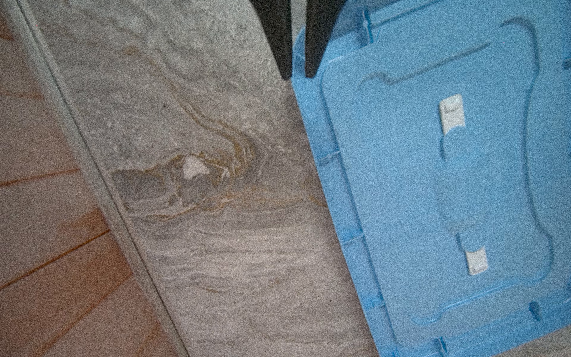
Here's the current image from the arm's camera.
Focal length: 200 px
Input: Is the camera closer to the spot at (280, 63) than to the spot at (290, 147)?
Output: yes
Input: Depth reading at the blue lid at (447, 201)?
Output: 0.184 meters from the camera.
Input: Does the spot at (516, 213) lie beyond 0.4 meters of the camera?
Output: no
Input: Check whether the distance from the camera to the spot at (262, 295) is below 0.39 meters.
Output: yes
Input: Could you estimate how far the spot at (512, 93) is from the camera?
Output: It's about 0.169 meters away.
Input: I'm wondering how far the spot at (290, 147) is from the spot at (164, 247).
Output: The distance is about 0.144 meters.
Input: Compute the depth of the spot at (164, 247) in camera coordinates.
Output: Maybe 0.183 meters.
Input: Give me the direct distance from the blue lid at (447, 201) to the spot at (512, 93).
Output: Estimated: 0.100 meters.
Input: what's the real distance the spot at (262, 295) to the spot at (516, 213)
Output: Roughly 0.259 meters.
